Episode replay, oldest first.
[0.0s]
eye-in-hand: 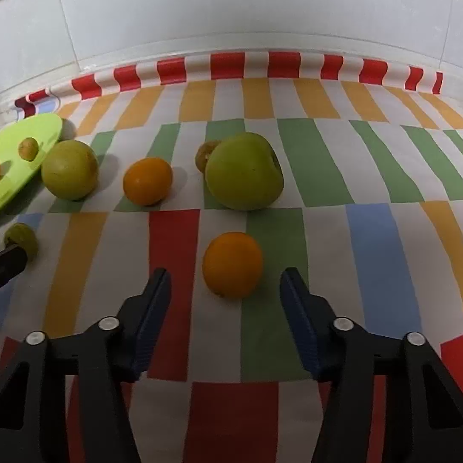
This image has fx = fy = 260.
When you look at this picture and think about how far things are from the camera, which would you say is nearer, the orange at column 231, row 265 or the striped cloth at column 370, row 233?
Looks like the orange.
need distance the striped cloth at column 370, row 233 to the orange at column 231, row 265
About 99 millimetres apart.
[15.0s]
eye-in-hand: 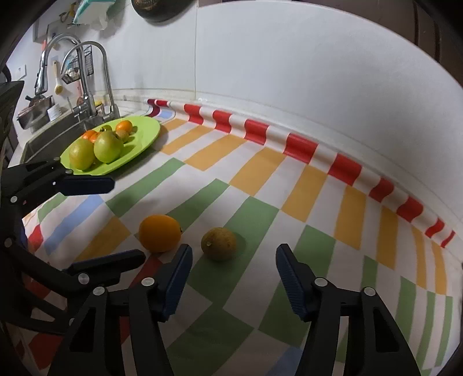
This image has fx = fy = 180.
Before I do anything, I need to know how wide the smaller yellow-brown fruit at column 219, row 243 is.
I'd put it at 29 millimetres.
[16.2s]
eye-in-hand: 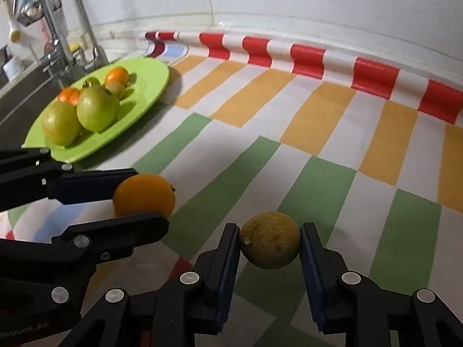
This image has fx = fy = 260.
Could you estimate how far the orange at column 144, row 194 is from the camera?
Looks like 117 millimetres.
